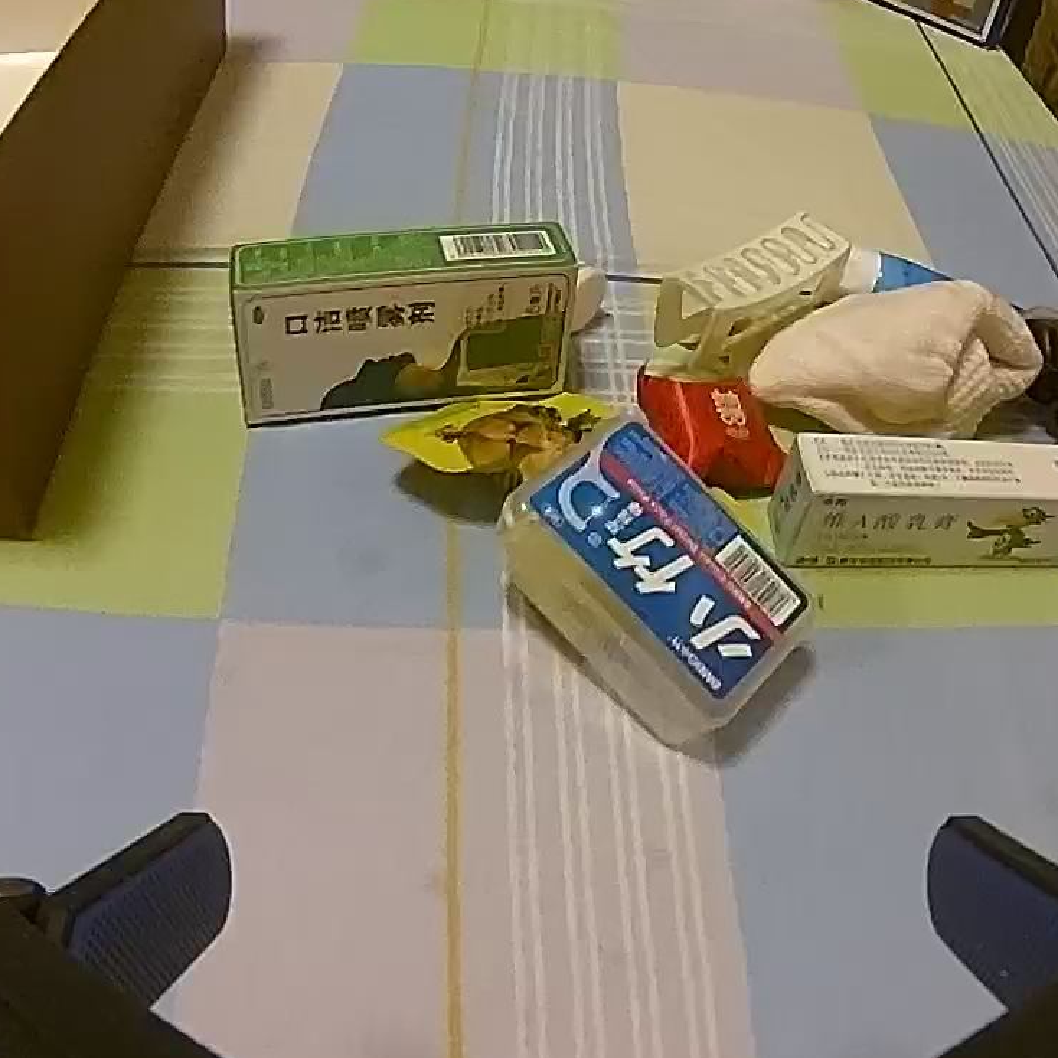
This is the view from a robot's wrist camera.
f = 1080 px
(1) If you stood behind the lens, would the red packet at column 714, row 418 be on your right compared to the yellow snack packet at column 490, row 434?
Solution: yes
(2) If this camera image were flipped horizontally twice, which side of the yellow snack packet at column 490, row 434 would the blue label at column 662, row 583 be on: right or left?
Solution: right
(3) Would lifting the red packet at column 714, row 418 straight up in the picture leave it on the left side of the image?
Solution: no
